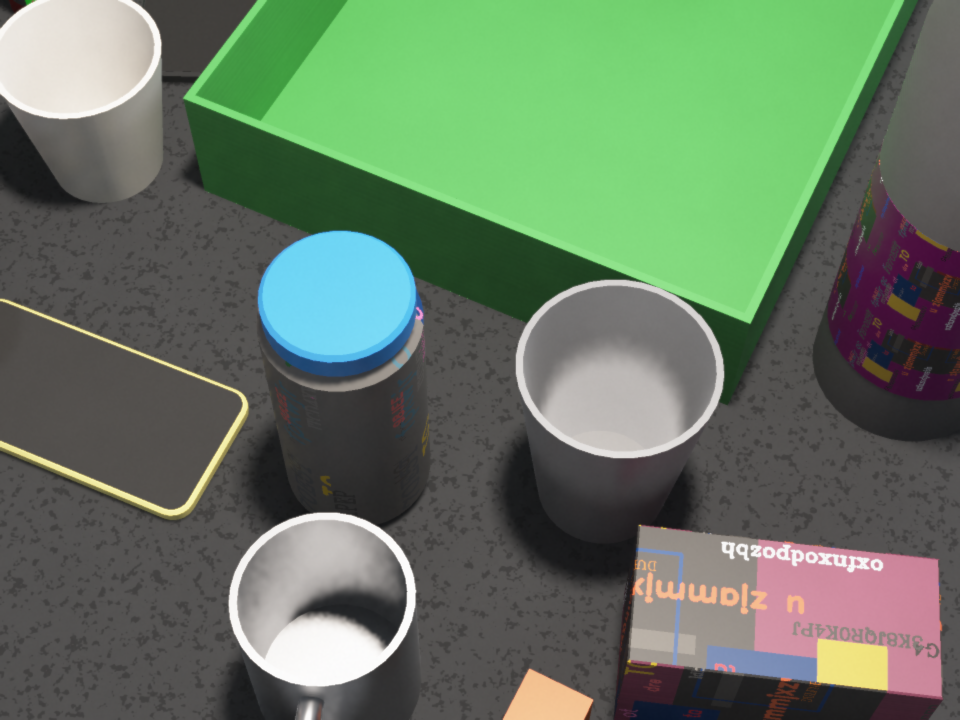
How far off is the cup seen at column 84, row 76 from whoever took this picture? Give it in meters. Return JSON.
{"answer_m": 0.85}
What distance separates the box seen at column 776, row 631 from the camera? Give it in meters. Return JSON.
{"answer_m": 0.65}
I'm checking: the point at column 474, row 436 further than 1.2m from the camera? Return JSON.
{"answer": false}
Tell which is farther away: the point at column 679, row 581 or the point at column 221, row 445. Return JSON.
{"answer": "point at column 221, row 445"}
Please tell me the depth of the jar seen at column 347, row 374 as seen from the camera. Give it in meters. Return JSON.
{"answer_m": 0.63}
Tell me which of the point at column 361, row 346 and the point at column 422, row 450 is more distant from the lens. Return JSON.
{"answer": "point at column 422, row 450"}
